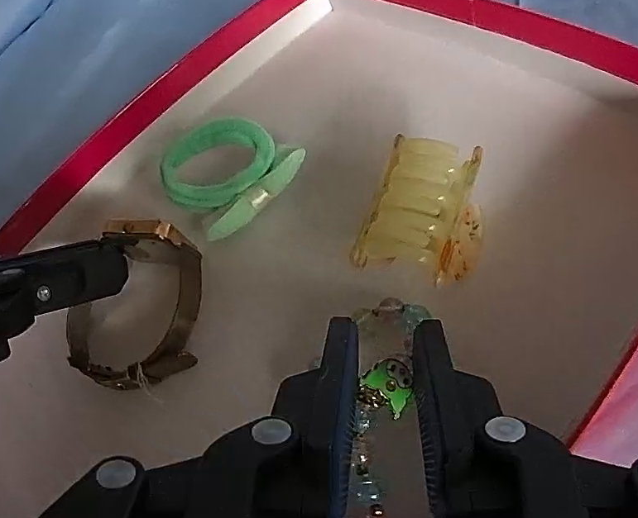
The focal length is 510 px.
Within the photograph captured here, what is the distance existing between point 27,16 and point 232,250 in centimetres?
60.0

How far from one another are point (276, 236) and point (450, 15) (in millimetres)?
115

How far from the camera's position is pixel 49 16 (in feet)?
1.736

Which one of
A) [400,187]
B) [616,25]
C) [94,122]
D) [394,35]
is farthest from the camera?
[94,122]

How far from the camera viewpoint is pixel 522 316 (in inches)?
5.15

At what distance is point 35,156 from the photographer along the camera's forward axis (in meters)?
0.321

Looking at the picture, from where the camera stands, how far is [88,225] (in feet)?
0.720

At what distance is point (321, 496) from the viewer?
0.241ft

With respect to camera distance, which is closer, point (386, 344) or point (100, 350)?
point (386, 344)

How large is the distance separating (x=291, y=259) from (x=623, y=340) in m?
0.106

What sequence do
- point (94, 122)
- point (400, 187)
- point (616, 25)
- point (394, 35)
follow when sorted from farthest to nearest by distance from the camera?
1. point (94, 122)
2. point (394, 35)
3. point (616, 25)
4. point (400, 187)

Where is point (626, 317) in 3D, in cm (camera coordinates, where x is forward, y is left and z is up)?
(11.7, -8.0, -1.8)

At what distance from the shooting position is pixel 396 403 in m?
0.129

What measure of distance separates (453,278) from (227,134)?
0.094 meters

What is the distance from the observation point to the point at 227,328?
0.540 feet

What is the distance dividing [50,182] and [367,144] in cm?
14.0

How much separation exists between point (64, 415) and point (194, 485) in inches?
4.95

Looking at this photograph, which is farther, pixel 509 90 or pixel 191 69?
pixel 191 69

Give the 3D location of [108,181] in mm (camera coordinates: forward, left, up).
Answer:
(220, 98, 33)

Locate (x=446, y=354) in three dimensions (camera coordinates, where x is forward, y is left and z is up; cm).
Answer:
(10.4, -2.6, -2.1)

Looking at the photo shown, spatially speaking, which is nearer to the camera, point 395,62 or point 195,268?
point 195,268

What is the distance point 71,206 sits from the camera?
0.700ft

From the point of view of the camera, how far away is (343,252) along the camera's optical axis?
0.165 metres
